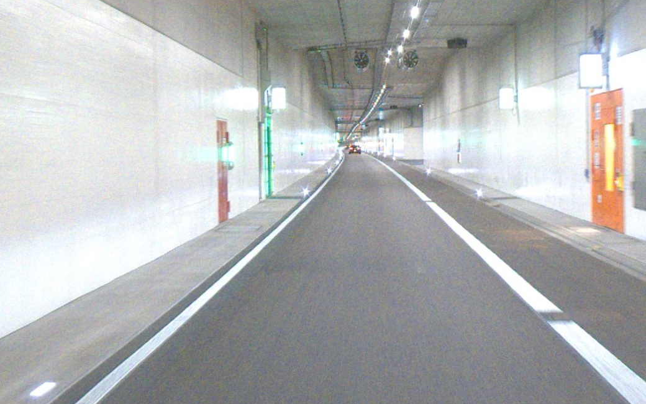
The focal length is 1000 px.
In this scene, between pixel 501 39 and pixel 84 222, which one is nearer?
pixel 84 222

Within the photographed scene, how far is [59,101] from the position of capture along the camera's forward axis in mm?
9697

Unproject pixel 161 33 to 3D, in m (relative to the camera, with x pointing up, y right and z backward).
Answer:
(2.28, -2.29, -14.37)

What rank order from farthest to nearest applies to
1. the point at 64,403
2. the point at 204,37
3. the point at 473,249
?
the point at 204,37 > the point at 473,249 > the point at 64,403

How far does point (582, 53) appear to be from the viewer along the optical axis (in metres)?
20.6

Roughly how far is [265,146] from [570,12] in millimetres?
10374

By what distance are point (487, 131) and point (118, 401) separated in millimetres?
31983

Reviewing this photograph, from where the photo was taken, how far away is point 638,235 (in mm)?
16727

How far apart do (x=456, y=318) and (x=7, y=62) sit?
14.6 feet

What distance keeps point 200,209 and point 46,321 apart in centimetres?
886

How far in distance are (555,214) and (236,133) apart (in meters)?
7.26

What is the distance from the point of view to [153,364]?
7243 mm

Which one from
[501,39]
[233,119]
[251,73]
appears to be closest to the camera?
[233,119]

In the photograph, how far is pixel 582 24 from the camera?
20571mm

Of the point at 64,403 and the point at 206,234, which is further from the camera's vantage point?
the point at 206,234

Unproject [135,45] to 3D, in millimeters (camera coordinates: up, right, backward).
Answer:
(1892, -2358, -12778)

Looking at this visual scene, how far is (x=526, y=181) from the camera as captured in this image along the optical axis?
2836 cm

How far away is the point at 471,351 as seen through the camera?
25.1ft

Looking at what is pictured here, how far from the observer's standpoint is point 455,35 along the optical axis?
33.6 m

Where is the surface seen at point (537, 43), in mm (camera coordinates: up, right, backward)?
(4002, 5704, -26232)

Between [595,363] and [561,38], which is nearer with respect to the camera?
[595,363]

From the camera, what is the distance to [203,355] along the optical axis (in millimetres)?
7641

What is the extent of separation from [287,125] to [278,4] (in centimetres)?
1304
